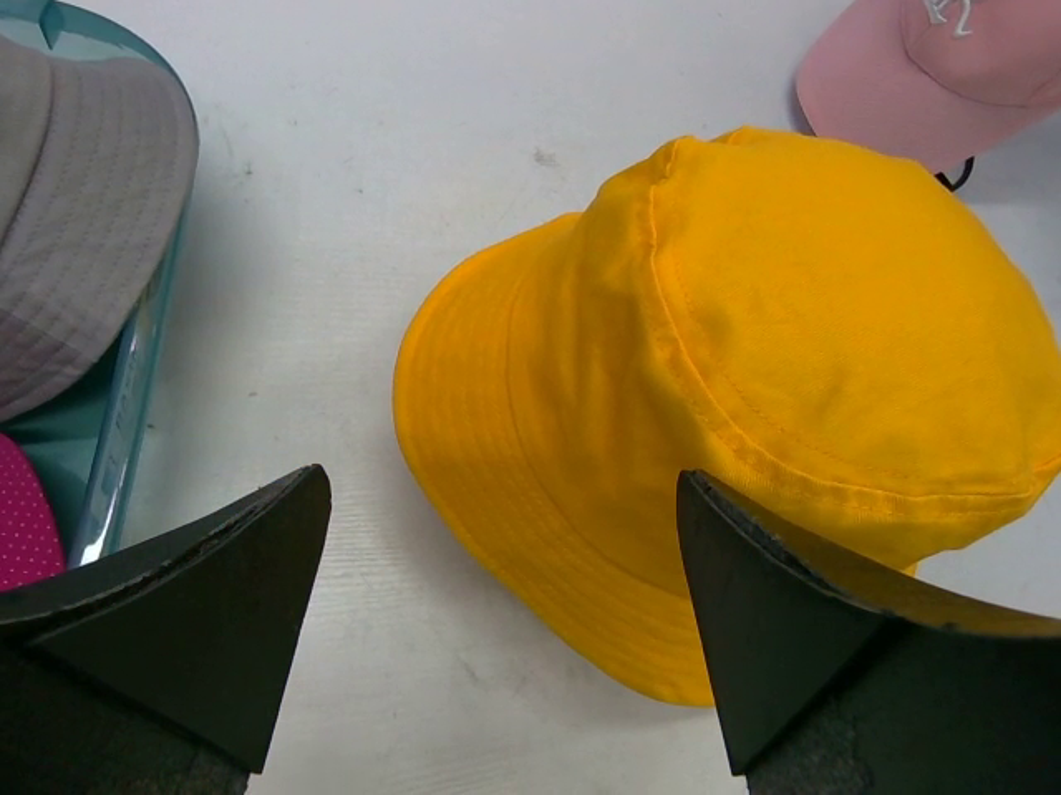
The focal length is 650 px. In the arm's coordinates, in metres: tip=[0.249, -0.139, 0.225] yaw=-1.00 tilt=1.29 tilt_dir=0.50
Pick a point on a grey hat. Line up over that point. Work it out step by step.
Grey hat: pixel (96, 133)
Where the gripper would land: (420, 587)
Offset right in the picture ≈ -0.149 m
Offset up in the picture ≈ 0.149 m
Picture right, in the arm's axes = (cos(yaw), sin(yaw)) = (cos(-1.00), sin(-1.00)) = (0.540, -0.841)
Picture up, in the arm's axes = (-sin(yaw), cos(yaw)) = (0.841, 0.540)
Move = offset right · picture right + offset up · picture up = -0.149 · (0.540, -0.841) + 0.149 · (0.841, 0.540) = (0.045, 0.206) m
Target = tip + move = (0.249, -0.139) + (0.045, 0.206) = (0.294, 0.067) m
Length of the move = √(0.045² + 0.206²) = 0.211 m
Lined up to begin with (within 0.02 m)? 0.211 ≥ 0.02, so no
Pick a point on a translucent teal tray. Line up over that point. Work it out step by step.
Translucent teal tray: pixel (83, 438)
Where the gripper would land: (420, 587)
Offset right in the picture ≈ -0.171 m
Offset up in the picture ≈ 0.062 m
Picture right, in the arm's axes = (cos(yaw), sin(yaw)) = (cos(-1.00), sin(-1.00)) = (0.540, -0.841)
Picture up, in the arm's axes = (-sin(yaw), cos(yaw)) = (0.841, 0.540)
Move = offset right · picture right + offset up · picture up = -0.171 · (0.540, -0.841) + 0.062 · (0.841, 0.540) = (-0.040, 0.177) m
Target = tip + move = (0.249, -0.139) + (-0.040, 0.177) = (0.209, 0.038) m
Length of the move = √((-0.040)² + 0.177²) = 0.181 m
Lined up to begin with (within 0.02 m)? 0.181 ≥ 0.02, so no
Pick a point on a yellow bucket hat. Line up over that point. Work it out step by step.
Yellow bucket hat: pixel (771, 310)
Where the gripper would land: (420, 587)
Offset right in the picture ≈ 0.063 m
Offset up in the picture ≈ 0.045 m
Picture right, in the arm's axes = (cos(yaw), sin(yaw)) = (cos(-1.00), sin(-1.00)) = (0.540, -0.841)
Picture up, in the arm's axes = (-sin(yaw), cos(yaw)) = (0.841, 0.540)
Move = offset right · picture right + offset up · picture up = 0.063 · (0.540, -0.841) + 0.045 · (0.841, 0.540) = (0.072, -0.029) m
Target = tip + move = (0.249, -0.139) + (0.072, -0.029) = (0.321, -0.168) m
Length of the move = √(0.072² + (-0.029)²) = 0.078 m
Lined up to begin with (within 0.02 m)? 0.078 ≥ 0.02, so no
